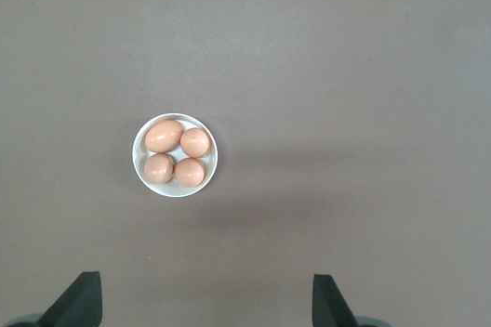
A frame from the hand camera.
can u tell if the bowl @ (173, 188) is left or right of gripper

left

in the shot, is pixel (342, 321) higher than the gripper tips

no

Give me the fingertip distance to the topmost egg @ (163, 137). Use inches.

14 inches

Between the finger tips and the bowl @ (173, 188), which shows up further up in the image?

the bowl @ (173, 188)

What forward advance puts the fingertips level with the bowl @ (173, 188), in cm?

35 centimetres

